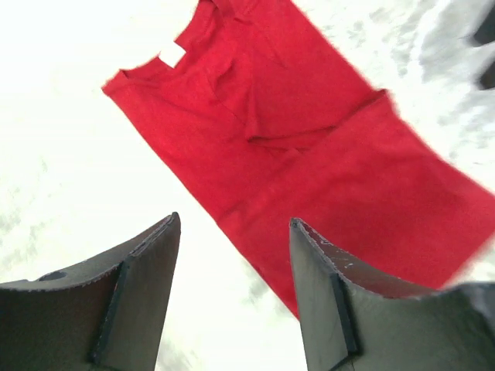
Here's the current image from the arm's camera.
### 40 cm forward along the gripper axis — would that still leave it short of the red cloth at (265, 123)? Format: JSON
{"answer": false}

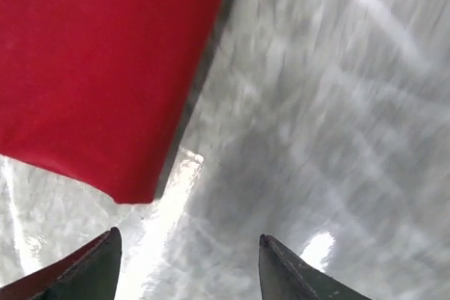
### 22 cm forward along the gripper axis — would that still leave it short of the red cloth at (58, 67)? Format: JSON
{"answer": false}

